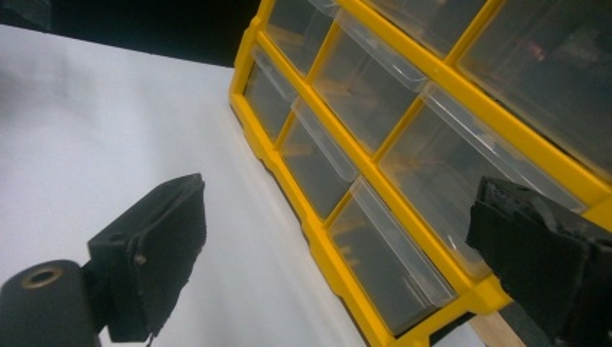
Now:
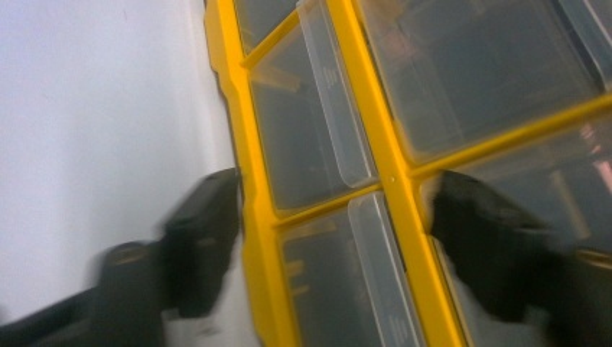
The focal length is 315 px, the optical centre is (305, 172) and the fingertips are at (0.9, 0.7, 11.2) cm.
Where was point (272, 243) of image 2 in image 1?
[326, 238]
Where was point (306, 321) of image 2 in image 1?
[363, 276]
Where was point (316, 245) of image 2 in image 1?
[355, 234]
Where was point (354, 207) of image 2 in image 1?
[355, 192]
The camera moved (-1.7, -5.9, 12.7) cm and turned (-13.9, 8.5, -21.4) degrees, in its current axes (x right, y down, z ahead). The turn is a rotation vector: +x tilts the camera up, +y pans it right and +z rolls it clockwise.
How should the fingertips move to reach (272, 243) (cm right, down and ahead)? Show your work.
Same point in image 1: (326, 238)
Lens distortion: small
Without the rotation = (326, 238) rotated by (13.9, -8.5, 21.4) degrees = (269, 157)
Disparity in y = 157 - 243 = -86 px
Pixels from centre = 157 - 172 = -15 px
Depth = (focal length * move down - pixels from centre * move ahead) / disparity = (315 * (-5.9) - (-15) * 12.7) / (-86) = (-1858.5 - (-190.5)) / (-86) = -1668 / (-86) = 19.4 cm
Right of the camera = (x - centre x) * depth / focal length = (272 - 305) * 19.4 / 315 = -2.0 cm
Down from the camera = (y - centre y) * depth / focal length = (243 - 172) * 19.4 / 315 = 4.4 cm
Offset = (right, down, depth) - fingertips = (-2.0, 4.4, 19.4) - (0.9, 0.7, 11.2) = (-2.9, 3.7, 8.2) cm
Between the fingers? no
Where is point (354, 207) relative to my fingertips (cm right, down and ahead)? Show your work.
Same point in image 1: (355, 192)
Lens distortion: small
Without the rotation = (355, 192) rotated by (13.9, -8.5, 21.4) degrees = (312, 125)
Disparity in y = 125 - 207 = -82 px
Pixels from centre = 125 - 172 = -47 px
Depth = (focal length * move down - pixels from centre * move ahead) / disparity = (315 * (-5.9) - (-47) * 12.7) / (-82) = (-1858.5 - (-596.9)) / (-82) = -1261.6 / (-82) = 15.4 cm
Right of the camera = (x - centre x) * depth / focal length = (354 - 305) * 15.4 / 315 = 2.4 cm
Down from the camera = (y - centre y) * depth / focal length = (207 - 172) * 15.4 / 315 = 1.7 cm
Offset = (right, down, depth) - fingertips = (2.4, 1.7, 15.4) - (0.9, 0.7, 11.2) = (1.5, 1.0, 4.2) cm
Between the fingers? no
